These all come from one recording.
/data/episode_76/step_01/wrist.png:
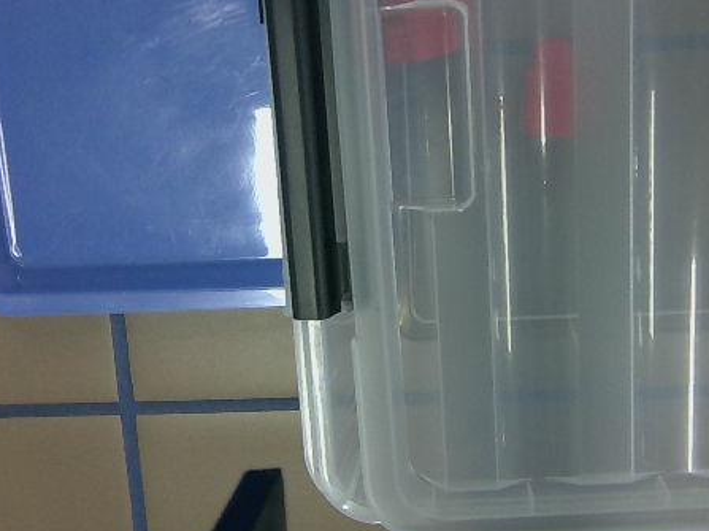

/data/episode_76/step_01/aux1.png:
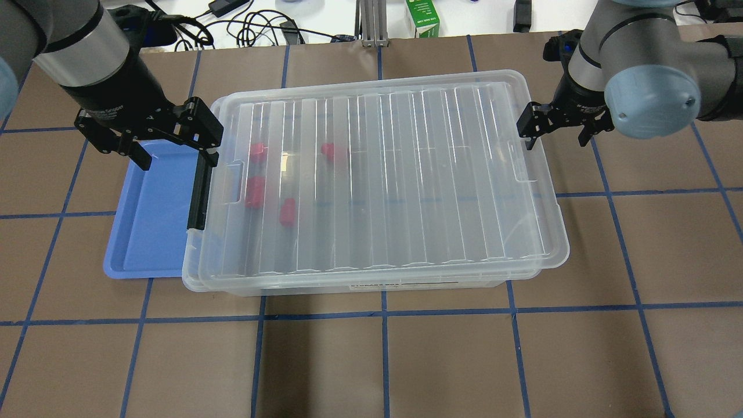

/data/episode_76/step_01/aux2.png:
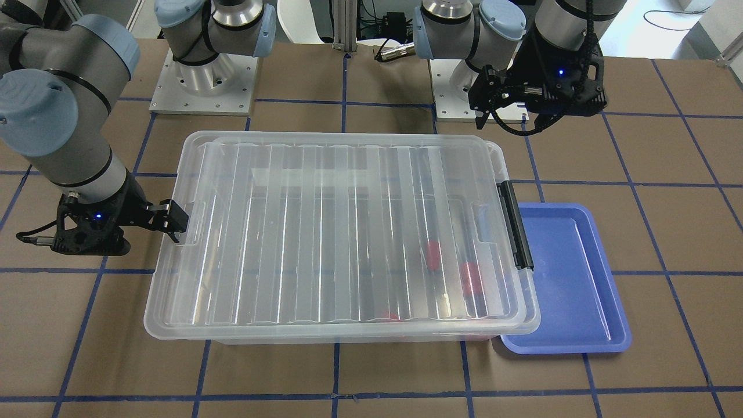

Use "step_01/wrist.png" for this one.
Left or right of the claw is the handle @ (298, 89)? left
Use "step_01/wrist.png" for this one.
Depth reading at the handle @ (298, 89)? around 29.0 centimetres
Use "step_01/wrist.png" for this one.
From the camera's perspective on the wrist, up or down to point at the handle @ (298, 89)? up
